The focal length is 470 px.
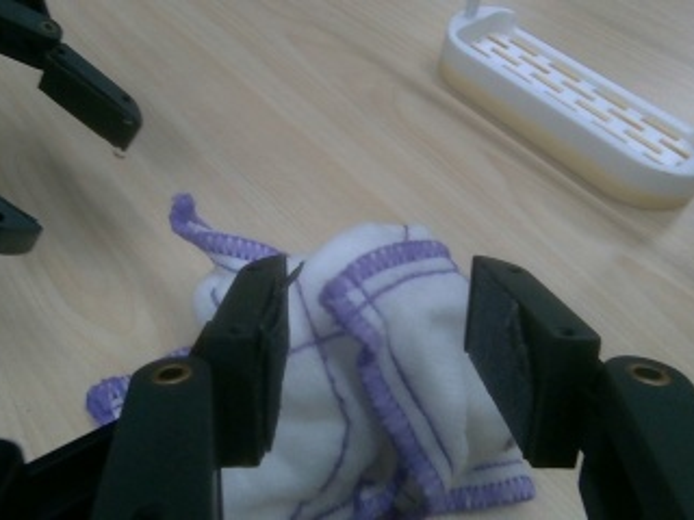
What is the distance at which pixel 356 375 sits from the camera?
12.5 cm

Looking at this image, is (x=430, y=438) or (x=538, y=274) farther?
(x=538, y=274)

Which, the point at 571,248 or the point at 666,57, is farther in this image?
the point at 666,57

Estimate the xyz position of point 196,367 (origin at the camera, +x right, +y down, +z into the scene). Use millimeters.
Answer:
(-22, 15, 67)

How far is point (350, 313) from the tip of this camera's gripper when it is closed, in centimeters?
1.3

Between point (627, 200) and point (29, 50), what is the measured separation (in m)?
0.275

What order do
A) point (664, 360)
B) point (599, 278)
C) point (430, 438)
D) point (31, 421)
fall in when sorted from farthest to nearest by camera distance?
point (599, 278), point (664, 360), point (31, 421), point (430, 438)

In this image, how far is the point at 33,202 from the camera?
21.6cm

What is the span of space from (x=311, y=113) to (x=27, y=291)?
0.545 feet

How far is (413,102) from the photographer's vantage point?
27.9 cm

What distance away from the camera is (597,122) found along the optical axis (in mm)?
261

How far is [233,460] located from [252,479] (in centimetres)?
6.4

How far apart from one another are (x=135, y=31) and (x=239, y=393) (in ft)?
1.023

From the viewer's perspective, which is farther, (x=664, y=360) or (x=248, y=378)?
(x=664, y=360)

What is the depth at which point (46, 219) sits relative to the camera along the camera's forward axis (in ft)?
0.694

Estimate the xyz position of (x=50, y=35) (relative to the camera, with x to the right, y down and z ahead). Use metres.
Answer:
(-0.111, -0.084, 0.172)

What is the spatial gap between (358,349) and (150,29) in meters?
0.284

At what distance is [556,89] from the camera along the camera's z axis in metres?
0.276

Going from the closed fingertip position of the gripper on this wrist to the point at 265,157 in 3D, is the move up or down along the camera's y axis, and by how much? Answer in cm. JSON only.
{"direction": "up", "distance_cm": 6.0}

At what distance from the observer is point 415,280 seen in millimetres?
127

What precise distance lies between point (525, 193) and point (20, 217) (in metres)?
0.218

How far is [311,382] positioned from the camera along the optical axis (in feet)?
0.412

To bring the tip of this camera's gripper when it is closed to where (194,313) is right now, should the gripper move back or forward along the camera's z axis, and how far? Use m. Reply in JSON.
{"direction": "forward", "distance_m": 0.078}

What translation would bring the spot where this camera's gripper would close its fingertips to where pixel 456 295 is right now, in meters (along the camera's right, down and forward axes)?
(0.022, 0.003, 0.010)

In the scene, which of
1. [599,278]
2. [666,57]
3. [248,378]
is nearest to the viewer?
[248,378]

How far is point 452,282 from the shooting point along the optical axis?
0.127 m

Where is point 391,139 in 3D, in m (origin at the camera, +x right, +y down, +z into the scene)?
(0.024, -0.066, 0.259)
